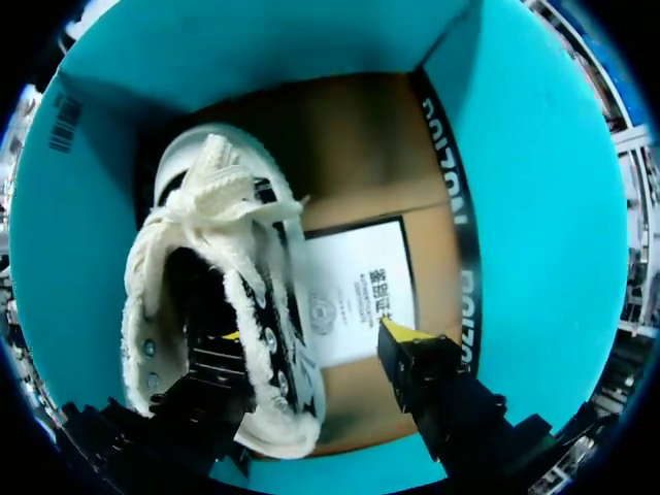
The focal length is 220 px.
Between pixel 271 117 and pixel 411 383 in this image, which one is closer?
pixel 411 383

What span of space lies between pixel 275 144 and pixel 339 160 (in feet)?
0.18

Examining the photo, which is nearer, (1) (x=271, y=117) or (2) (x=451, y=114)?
(2) (x=451, y=114)

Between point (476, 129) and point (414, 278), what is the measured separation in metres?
0.13

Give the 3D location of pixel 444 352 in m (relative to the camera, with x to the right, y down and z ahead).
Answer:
(0.046, 0.043, 0.070)

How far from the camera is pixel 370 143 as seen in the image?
0.17 metres

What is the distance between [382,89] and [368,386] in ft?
0.92

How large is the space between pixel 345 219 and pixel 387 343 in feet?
0.33

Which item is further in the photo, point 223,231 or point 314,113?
point 314,113

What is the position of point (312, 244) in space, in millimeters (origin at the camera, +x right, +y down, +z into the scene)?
(-12, 0, 167)

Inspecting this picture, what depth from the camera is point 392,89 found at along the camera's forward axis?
167mm

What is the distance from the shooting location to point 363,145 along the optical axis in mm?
166

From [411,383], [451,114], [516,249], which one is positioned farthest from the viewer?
[451,114]

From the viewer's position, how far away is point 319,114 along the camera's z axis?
16.4 cm

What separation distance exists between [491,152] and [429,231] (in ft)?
0.28

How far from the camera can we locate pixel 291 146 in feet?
0.54

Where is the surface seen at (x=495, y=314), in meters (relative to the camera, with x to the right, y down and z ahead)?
(0.129, 0.054, 0.127)

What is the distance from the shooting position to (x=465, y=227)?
151 millimetres

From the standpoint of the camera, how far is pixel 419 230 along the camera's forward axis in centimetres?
16.9

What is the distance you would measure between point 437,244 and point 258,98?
0.21m

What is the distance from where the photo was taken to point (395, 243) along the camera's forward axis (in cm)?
16.9

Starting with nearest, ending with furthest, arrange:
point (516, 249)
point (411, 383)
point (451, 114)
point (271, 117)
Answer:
1. point (411, 383)
2. point (516, 249)
3. point (451, 114)
4. point (271, 117)

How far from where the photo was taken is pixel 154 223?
0.08 metres
